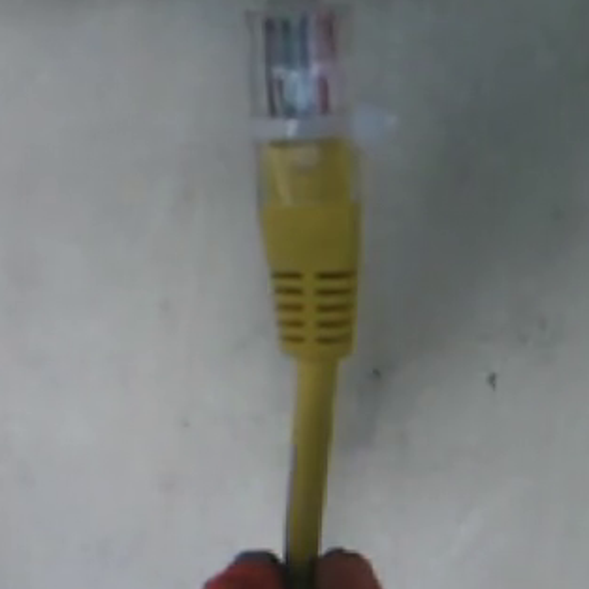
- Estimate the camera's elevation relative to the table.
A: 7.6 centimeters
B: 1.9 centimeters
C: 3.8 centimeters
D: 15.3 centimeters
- D
